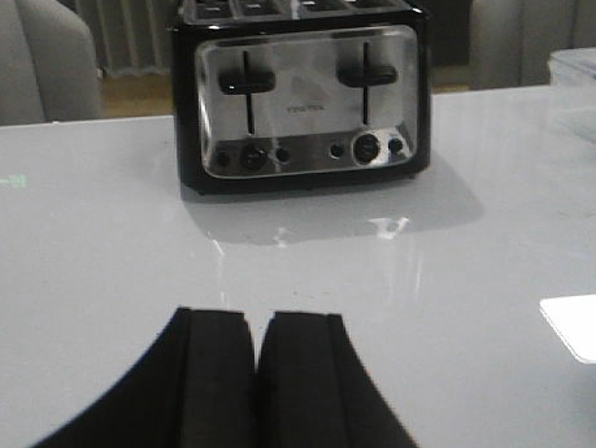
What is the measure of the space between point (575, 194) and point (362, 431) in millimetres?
626

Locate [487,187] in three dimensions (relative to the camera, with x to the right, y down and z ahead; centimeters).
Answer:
(19.4, -3.8, 66.8)

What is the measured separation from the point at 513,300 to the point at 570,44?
4.704 feet

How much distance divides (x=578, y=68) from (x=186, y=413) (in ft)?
2.616

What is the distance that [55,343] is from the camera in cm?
45.2

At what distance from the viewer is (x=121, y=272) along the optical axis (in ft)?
1.764

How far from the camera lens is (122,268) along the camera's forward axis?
1.786 feet

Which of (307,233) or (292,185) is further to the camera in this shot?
(292,185)

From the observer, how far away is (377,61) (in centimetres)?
61.2

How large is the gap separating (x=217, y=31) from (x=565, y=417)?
0.421 m

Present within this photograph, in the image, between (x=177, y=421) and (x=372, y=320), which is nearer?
(x=177, y=421)

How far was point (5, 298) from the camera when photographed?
50.7 cm

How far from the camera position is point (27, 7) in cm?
147.8

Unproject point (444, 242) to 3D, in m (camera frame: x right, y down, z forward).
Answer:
(0.129, 0.016, 0.570)

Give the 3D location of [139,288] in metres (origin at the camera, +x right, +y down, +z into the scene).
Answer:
(-0.129, 0.053, 0.515)

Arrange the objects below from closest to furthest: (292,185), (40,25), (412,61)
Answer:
1. (412,61)
2. (292,185)
3. (40,25)

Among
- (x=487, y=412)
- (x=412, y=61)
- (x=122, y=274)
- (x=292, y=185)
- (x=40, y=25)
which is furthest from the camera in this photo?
(x=40, y=25)

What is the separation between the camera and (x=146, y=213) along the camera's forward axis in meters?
0.639

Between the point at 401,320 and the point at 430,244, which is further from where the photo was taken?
the point at 430,244

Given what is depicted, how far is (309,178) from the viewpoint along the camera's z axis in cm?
64.8

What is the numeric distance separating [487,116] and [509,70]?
3.101 feet

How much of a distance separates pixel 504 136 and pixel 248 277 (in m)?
0.427

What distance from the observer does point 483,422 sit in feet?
1.250
